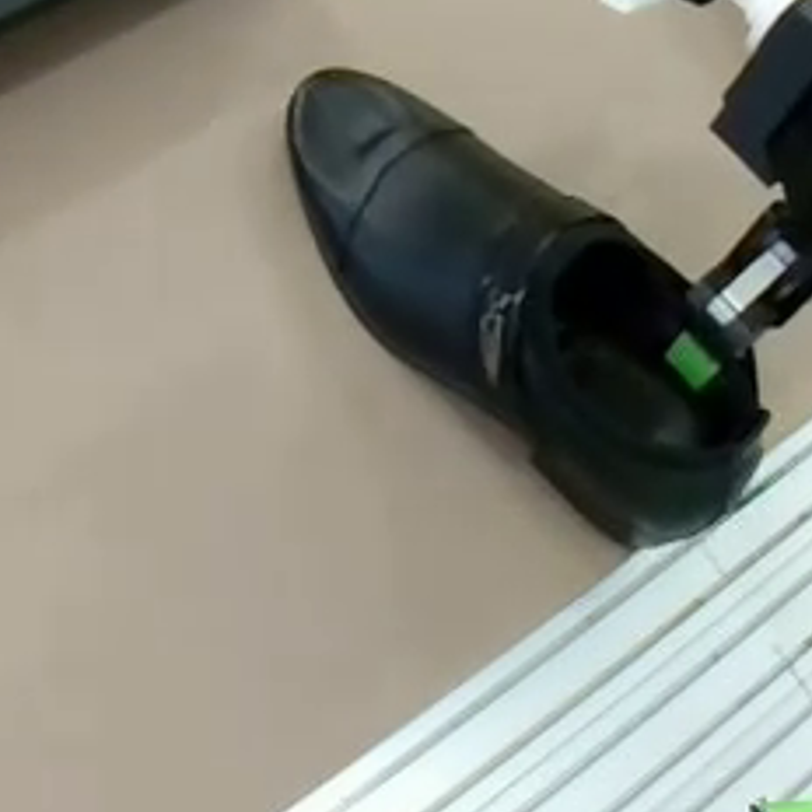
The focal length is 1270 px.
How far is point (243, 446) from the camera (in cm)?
54.8
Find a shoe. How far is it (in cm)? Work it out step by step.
Position in the image: (491, 278)
Opposite edges: (444, 382), (589, 211)
Apparent size = √((589 - 444)² + (382 - 211)²) = 224 px
Physical size ≈ 9.6 cm
Depth = focal length × physical size / apparent size = 1270 × 9.6 / 224 = 54.4 cm
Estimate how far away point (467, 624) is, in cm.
54.5
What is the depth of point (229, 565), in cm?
53.4
